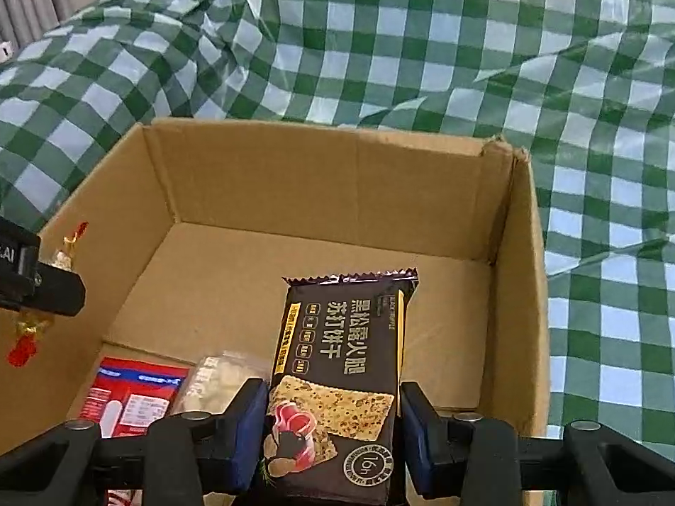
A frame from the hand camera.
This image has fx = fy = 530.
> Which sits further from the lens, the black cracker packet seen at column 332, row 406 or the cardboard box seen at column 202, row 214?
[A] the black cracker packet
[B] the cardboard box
[B] the cardboard box
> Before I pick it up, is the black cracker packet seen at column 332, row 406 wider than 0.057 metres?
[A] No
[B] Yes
[A] No
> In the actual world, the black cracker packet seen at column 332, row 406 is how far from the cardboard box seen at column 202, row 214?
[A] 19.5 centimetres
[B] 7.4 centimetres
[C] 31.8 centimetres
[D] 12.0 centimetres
[C] 31.8 centimetres
